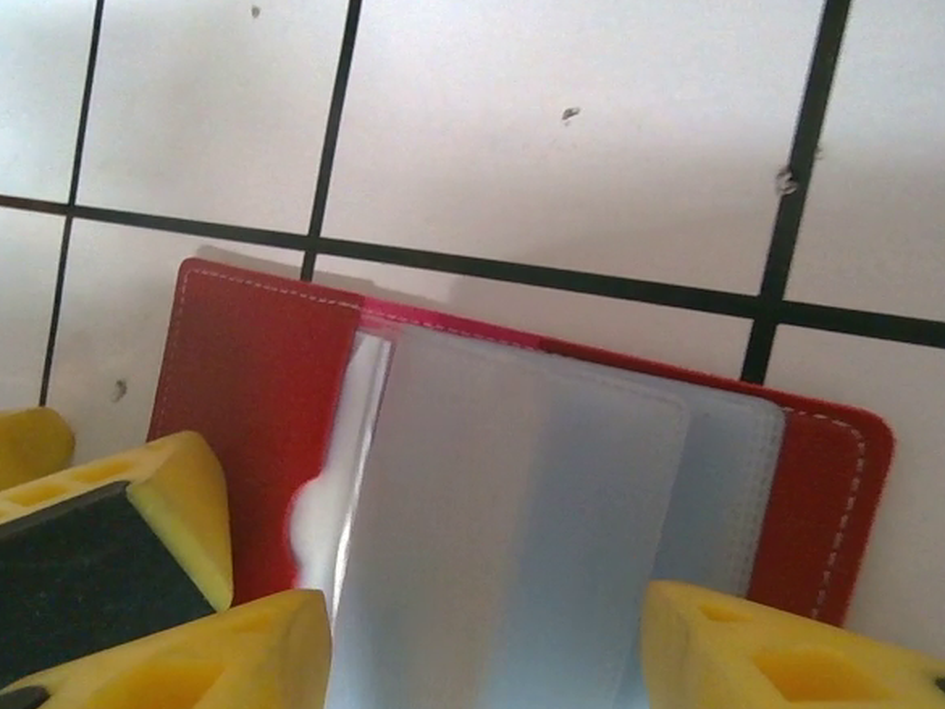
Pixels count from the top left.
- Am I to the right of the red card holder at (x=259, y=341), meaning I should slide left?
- yes
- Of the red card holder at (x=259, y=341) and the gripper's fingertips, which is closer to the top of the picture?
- the red card holder at (x=259, y=341)
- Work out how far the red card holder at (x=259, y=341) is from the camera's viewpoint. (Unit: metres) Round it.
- 0.15 meters
